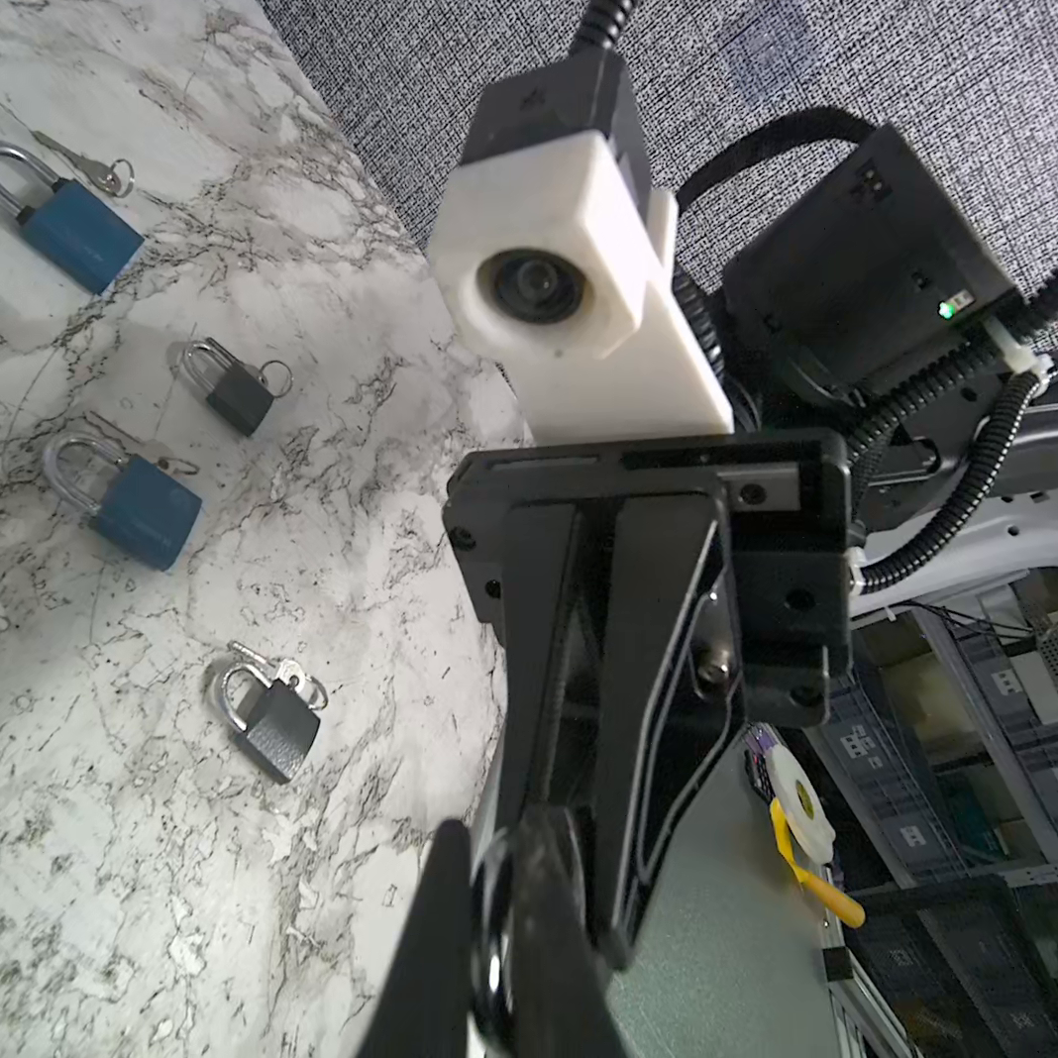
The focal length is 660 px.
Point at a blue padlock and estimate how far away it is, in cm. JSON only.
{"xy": [75, 230], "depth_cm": 30.7}
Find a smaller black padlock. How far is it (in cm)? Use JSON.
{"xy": [234, 386], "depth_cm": 35.6}
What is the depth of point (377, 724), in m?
0.346
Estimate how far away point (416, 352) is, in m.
0.555
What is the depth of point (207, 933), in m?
0.239
